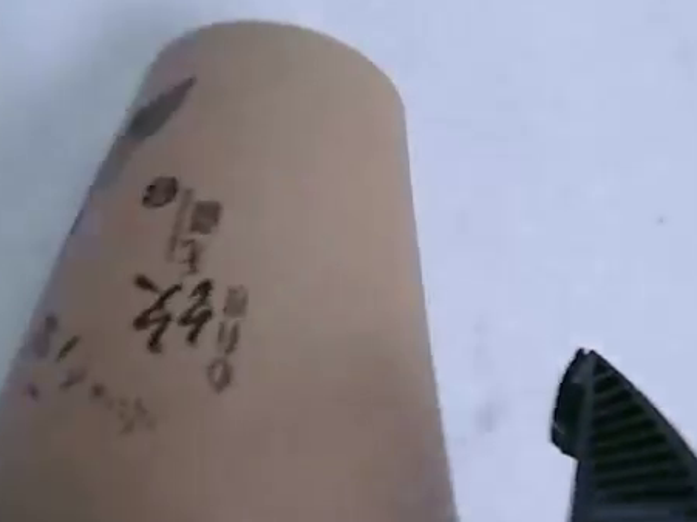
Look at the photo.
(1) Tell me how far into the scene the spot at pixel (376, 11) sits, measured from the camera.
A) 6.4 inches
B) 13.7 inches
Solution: A
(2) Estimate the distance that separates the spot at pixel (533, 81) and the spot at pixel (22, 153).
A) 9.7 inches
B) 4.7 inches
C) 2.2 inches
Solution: B
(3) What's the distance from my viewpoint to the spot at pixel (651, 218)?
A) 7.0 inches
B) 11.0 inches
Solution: A
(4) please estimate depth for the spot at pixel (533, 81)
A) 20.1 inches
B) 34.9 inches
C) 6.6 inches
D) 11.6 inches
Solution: C
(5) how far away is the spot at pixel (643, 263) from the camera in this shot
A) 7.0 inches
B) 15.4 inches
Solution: A
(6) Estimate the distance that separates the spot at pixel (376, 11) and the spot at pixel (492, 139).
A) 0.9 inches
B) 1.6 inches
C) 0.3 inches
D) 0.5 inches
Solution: B
